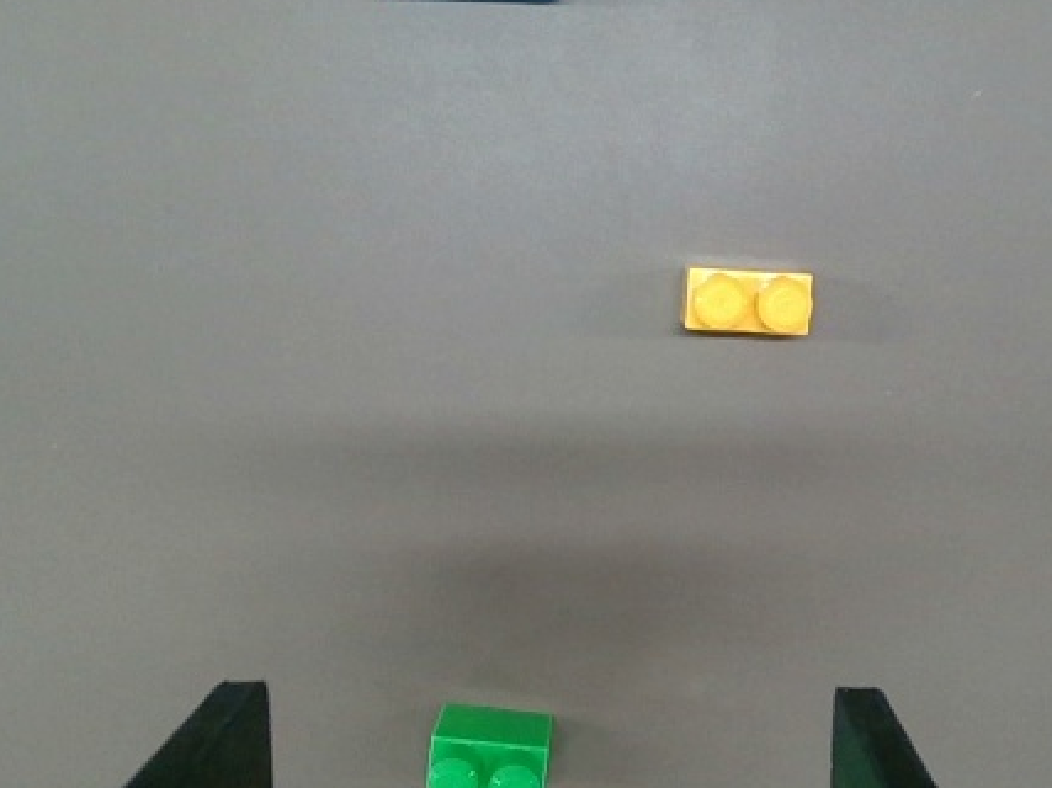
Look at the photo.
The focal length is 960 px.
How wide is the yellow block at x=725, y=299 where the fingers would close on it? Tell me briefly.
3.1 cm wide.
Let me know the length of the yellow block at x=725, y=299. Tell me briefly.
6.2 cm or so.
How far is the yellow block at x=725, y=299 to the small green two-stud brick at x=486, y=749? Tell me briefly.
Estimated: 26.6 cm.
